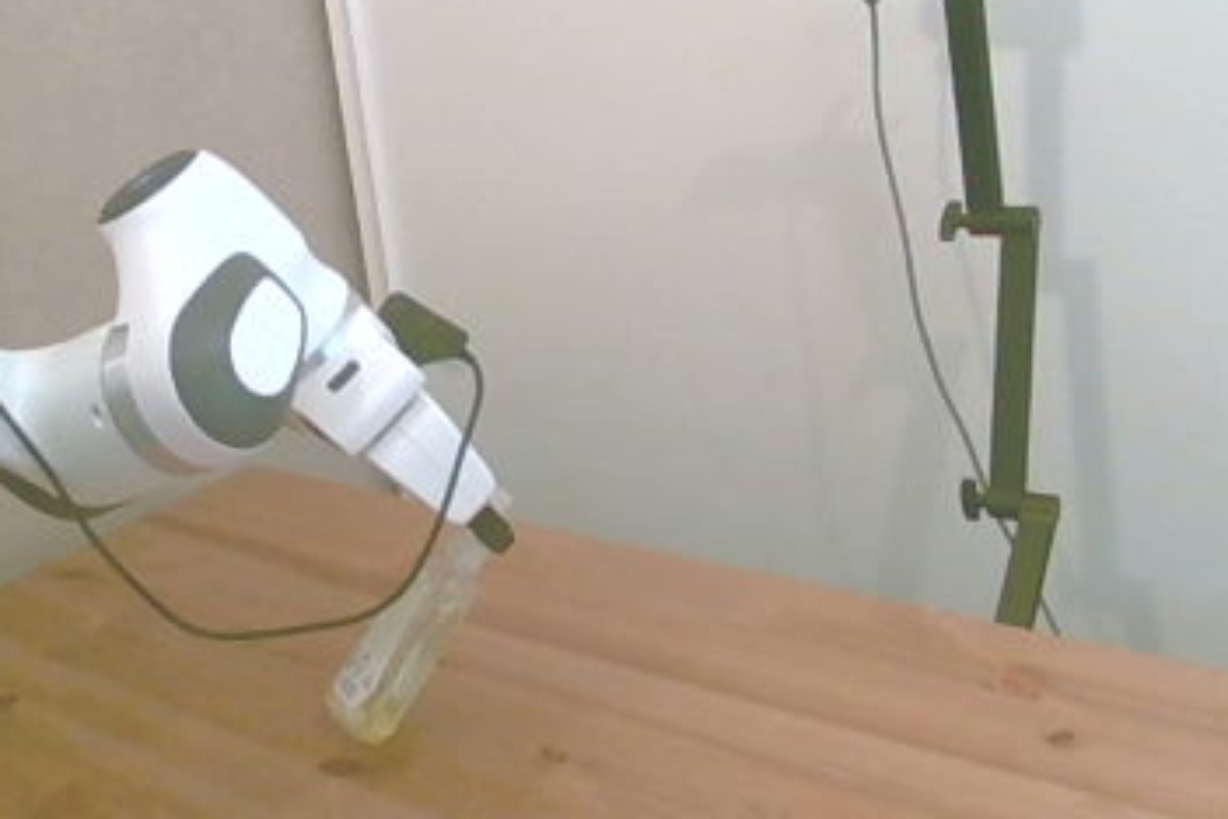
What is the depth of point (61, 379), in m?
0.73
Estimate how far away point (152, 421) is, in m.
0.70
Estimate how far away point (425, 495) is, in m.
0.79
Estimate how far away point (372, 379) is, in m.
0.78
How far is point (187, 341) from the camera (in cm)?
69.2
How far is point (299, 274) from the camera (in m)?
0.79
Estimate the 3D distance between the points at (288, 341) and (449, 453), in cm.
11.9
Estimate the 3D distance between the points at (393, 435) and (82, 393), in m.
0.17
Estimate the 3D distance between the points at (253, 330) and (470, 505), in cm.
17.4
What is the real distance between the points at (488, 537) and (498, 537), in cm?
0.9
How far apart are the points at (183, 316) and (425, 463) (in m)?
0.17
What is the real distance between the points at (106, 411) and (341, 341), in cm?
14.7
